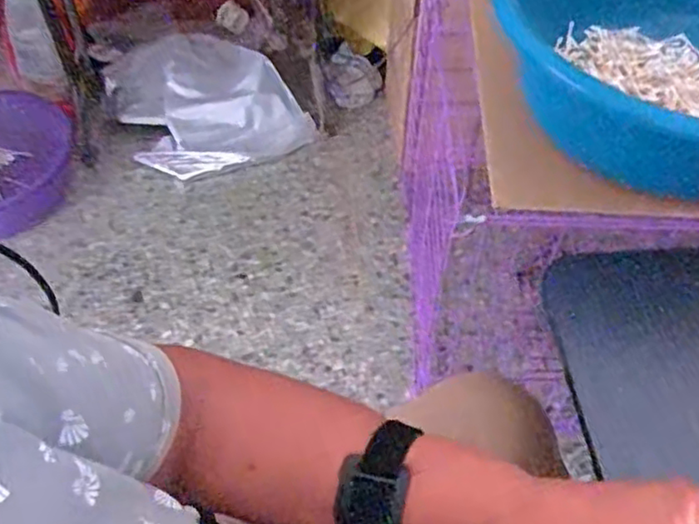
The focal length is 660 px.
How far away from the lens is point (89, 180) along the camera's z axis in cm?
141.8

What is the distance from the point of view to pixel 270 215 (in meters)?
1.30

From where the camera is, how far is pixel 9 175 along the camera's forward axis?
4.676 ft

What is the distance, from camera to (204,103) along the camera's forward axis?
1.36 m

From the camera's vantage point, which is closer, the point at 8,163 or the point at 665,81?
the point at 665,81

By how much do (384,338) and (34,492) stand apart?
0.94m

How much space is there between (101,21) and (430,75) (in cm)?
90.7

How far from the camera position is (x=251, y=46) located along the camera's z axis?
1481 mm

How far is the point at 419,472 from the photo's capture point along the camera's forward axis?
355 mm

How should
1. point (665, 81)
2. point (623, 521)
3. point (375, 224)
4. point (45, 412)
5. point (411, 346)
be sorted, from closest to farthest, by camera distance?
point (45, 412)
point (623, 521)
point (665, 81)
point (411, 346)
point (375, 224)

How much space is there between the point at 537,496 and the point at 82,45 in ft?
5.04

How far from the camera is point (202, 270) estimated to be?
123.0 centimetres

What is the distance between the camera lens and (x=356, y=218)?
4.270 ft

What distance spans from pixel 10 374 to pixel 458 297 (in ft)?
3.32

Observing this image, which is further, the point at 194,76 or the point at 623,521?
the point at 194,76

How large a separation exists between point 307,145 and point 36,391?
1.17 meters

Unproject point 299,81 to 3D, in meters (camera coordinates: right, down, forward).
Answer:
(-0.108, -0.392, 1.444)

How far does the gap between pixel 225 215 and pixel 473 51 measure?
562mm

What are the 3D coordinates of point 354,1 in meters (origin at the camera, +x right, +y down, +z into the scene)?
(0.011, -0.550, 1.400)

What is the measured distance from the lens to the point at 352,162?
1.38 metres

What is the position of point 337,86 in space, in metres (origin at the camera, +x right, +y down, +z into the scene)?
(-0.026, -0.380, 1.432)

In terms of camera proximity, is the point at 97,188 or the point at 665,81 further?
the point at 97,188

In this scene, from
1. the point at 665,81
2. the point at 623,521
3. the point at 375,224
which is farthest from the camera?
the point at 375,224
